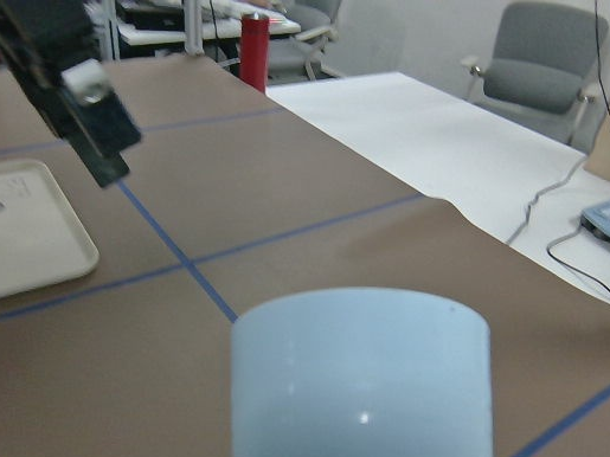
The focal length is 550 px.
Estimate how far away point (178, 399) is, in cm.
49.3
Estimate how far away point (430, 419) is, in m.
0.115
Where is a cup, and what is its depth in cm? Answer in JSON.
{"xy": [361, 396], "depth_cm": 11.4}
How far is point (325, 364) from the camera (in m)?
0.118
